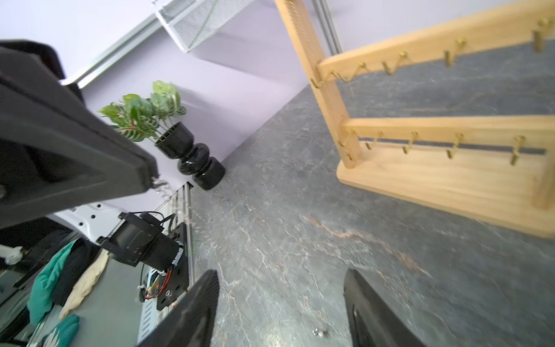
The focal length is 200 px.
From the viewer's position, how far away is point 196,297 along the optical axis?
2.96 inches

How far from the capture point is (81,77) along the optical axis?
495mm

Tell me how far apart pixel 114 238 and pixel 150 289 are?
0.14 m

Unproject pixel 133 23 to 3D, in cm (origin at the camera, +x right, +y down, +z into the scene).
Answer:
(-37.0, -36.0, 50.7)

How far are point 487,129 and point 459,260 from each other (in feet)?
0.41

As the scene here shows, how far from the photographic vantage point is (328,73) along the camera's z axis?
0.771ft

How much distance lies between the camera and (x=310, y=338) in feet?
0.77

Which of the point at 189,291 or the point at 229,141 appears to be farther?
the point at 229,141

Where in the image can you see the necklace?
[161, 184]

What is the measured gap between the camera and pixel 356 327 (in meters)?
0.08

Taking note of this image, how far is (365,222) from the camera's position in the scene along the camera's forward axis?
285 mm

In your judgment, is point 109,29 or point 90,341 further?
point 109,29

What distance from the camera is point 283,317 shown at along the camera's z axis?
0.874ft

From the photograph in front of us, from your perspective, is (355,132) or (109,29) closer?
(355,132)

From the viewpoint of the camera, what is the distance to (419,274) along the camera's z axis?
0.22m

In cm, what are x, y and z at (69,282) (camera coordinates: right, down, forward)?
(-67.7, 33.0, 66.4)

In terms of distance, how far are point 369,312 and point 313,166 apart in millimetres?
359

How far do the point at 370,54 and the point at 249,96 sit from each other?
0.56 metres
